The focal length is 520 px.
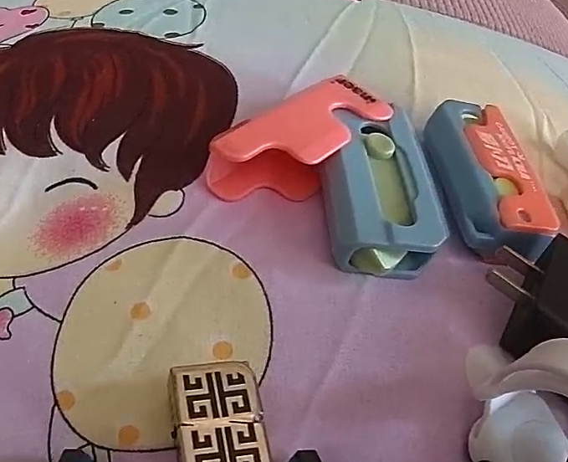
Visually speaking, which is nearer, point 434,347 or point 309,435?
point 309,435

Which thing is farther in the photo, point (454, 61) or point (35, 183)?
point (454, 61)

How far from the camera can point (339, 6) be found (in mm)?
283

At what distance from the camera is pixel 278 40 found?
0.781 ft

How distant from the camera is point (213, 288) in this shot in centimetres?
14.6

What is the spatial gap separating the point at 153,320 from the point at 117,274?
19 millimetres

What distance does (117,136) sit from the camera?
6.92 inches

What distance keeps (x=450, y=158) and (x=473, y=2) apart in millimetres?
271

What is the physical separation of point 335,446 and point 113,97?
149 mm

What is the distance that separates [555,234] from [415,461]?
0.093 m

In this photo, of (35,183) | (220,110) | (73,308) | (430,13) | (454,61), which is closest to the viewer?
(73,308)

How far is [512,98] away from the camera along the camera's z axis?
249mm

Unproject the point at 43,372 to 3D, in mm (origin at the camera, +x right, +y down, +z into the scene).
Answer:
(-63, 36, 121)

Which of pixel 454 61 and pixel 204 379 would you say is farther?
pixel 454 61

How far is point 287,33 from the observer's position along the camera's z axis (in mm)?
246

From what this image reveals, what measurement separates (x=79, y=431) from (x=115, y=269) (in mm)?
50

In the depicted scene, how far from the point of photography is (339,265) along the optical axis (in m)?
0.156

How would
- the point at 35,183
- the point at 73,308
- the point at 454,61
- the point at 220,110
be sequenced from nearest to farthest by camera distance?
the point at 73,308 → the point at 35,183 → the point at 220,110 → the point at 454,61

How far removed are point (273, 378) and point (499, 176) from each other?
0.111m

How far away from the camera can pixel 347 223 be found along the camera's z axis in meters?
0.151

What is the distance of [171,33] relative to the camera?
22.9 cm

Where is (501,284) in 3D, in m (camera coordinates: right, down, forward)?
(0.071, 0.014, 0.156)

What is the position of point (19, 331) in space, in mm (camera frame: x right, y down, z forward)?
(-73, 26, 127)
